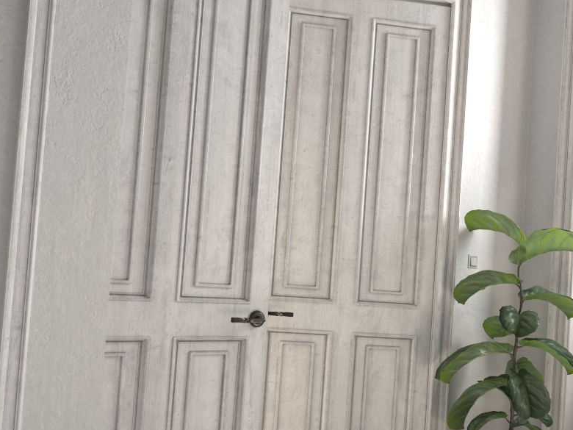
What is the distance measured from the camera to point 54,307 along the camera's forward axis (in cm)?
258

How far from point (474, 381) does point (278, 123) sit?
196 cm

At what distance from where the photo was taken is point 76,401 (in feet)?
8.58

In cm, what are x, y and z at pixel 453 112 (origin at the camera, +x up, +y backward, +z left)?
(59, -378, -96)

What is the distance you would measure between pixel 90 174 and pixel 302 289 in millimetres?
1404

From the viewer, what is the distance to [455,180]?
3747 mm

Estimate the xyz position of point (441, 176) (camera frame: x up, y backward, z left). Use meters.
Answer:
(0.22, -3.73, -0.88)

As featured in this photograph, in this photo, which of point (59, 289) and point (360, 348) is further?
point (360, 348)

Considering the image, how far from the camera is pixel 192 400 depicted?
2.93 m

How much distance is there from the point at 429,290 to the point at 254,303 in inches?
44.7

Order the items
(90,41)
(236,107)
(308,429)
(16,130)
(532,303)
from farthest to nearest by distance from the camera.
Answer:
1. (532,303)
2. (308,429)
3. (236,107)
4. (90,41)
5. (16,130)

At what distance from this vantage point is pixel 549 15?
13.4 feet

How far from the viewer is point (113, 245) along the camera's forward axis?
2.76m

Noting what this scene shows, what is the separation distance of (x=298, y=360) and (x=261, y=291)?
661 millimetres

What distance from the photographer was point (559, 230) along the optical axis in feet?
10.8

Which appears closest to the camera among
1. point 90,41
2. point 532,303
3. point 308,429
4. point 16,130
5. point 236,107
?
point 16,130

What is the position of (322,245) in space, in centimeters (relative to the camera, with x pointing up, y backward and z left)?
(-17, -363, -20)

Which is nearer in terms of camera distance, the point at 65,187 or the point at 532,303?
the point at 65,187

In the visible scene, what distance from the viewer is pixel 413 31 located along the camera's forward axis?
149 inches

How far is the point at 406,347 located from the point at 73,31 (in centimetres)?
237

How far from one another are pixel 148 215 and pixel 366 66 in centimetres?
160

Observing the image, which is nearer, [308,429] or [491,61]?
[308,429]

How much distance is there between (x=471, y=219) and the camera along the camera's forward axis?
12.2ft
